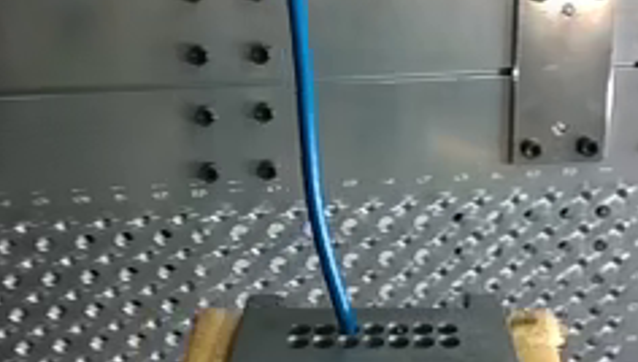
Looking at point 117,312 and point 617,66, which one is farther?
point 117,312

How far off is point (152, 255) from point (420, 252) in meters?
0.145

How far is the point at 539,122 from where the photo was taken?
1.385ft

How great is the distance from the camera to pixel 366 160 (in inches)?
16.90

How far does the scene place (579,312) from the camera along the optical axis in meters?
0.458

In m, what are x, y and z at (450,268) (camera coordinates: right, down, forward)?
(0.073, 0.049, 0.448)

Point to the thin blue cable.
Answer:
(309, 106)

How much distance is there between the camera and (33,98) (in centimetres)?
41.5

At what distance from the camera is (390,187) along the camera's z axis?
0.434 meters

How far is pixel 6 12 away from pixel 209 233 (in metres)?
0.145

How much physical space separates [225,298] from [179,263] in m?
0.032

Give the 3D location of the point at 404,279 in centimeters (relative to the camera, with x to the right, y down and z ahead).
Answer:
(4.7, 5.5, 44.8)

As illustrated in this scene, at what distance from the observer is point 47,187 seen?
42.9 centimetres

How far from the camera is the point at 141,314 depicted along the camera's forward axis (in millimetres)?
450

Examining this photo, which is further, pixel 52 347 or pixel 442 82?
pixel 52 347

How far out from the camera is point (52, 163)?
425 mm

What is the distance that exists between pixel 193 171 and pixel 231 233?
1.54 inches
